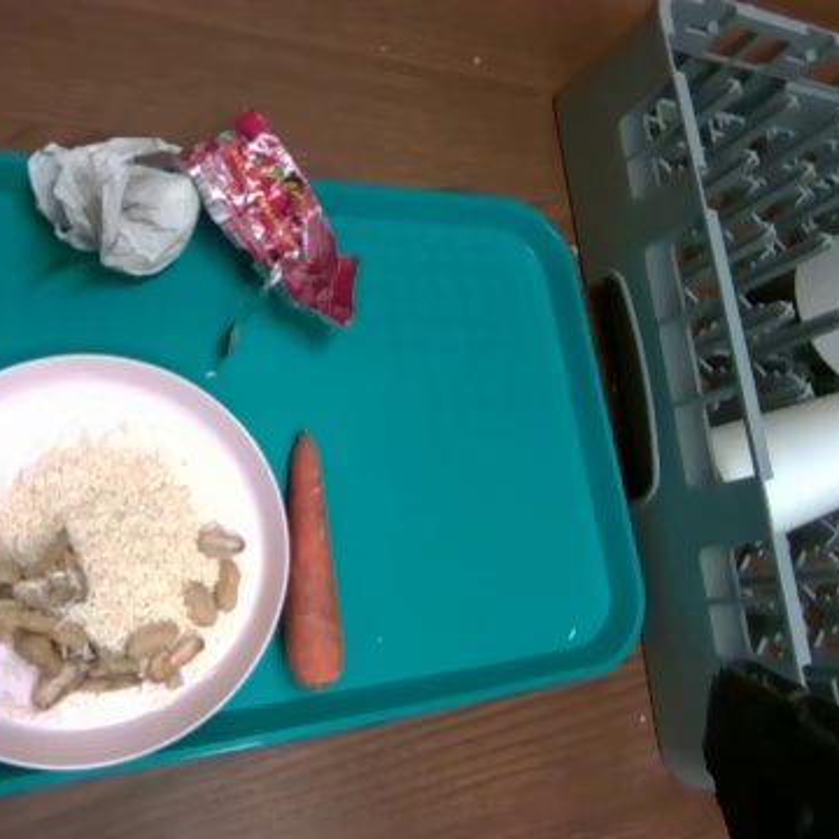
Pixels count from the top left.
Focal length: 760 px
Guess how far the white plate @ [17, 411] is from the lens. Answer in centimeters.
approximately 35.6 centimeters
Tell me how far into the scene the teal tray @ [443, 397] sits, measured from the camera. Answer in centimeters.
approximately 46.1 centimeters
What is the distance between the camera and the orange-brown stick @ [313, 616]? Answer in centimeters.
approximately 37.2 centimeters
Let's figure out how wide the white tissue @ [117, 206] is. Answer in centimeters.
approximately 7.6 centimeters
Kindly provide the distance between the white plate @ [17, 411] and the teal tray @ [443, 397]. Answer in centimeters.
approximately 23.8 centimeters
